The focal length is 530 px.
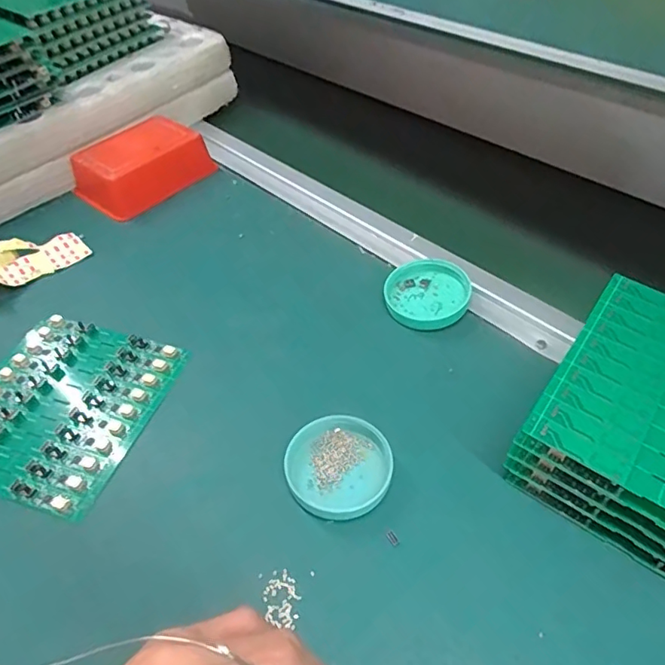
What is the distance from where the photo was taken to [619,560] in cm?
28.3

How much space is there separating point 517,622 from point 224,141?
546 mm

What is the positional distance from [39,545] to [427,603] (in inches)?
8.76

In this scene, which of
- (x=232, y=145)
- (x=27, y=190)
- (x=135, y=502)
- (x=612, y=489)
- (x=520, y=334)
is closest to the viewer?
(x=612, y=489)

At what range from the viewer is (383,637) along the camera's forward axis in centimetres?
26.9

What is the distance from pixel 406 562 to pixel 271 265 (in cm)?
27.6

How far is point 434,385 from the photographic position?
14.68 inches

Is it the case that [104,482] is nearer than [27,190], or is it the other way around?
[104,482]

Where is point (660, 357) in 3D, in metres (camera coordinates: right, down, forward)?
(0.188, 0.014, 0.302)

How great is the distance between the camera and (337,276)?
456 mm

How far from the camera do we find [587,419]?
0.277 meters

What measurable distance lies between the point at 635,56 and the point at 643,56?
0.047ft

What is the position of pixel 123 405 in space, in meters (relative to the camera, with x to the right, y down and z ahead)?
(-0.145, 0.051, 0.370)

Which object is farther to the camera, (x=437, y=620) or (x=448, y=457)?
(x=448, y=457)

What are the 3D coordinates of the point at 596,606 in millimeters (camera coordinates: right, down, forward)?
(136, 141, 271)

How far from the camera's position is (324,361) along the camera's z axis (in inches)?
15.48

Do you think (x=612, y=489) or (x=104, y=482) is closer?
(x=612, y=489)

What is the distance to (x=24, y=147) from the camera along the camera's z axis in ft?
1.700

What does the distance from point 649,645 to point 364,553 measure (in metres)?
0.147

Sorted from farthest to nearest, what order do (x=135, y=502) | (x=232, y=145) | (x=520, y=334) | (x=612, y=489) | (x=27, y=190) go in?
1. (x=232, y=145)
2. (x=27, y=190)
3. (x=520, y=334)
4. (x=135, y=502)
5. (x=612, y=489)

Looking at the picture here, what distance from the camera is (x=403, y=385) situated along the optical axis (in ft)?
1.222

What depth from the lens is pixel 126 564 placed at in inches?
11.66

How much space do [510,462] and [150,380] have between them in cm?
25.1
